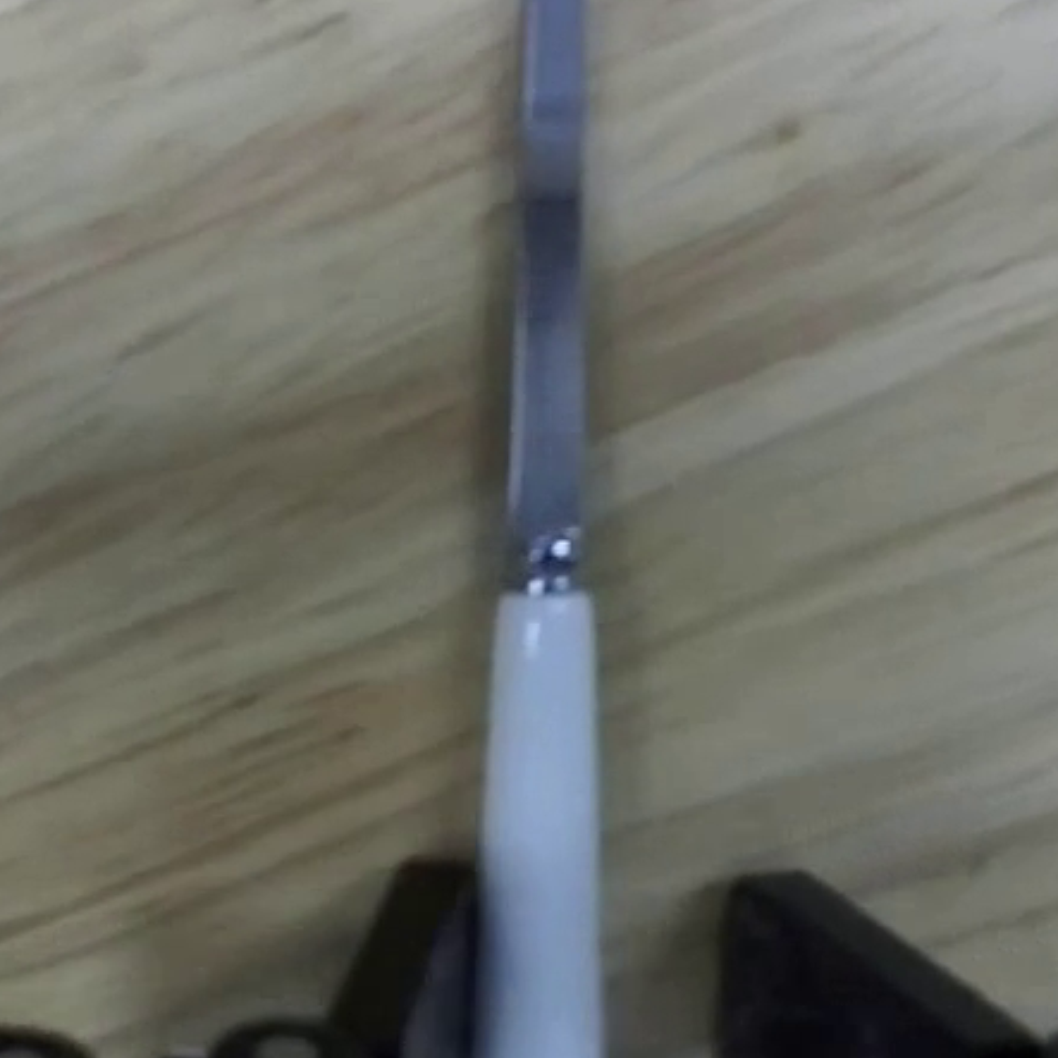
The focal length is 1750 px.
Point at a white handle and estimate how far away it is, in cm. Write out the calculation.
Pixel: (533, 932)
Opposite edges: (481, 903), (598, 903)
Span in the image = 598 − 481 = 117 px
Actual span ≈ 1.0 cm
Distance = focal length × actual span / span in the image = 1750 × 1.0 / 117 = 15.0 cm
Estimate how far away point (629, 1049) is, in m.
0.170
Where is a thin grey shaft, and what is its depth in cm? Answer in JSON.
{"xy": [543, 383], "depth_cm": 15.0}
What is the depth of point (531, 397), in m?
0.150
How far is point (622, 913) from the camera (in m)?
0.167
